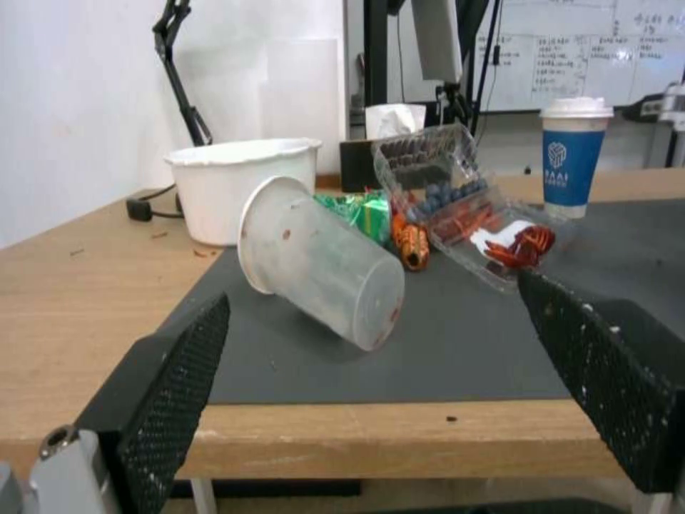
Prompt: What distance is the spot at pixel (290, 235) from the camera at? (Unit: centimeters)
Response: 28.3

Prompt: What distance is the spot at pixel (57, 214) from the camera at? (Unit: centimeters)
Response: 86.1

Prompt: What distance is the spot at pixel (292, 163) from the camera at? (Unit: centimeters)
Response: 46.0

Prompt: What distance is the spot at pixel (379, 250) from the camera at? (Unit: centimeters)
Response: 26.1

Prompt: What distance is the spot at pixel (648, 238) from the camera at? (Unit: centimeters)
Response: 42.9

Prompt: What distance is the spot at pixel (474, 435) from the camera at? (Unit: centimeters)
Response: 19.8

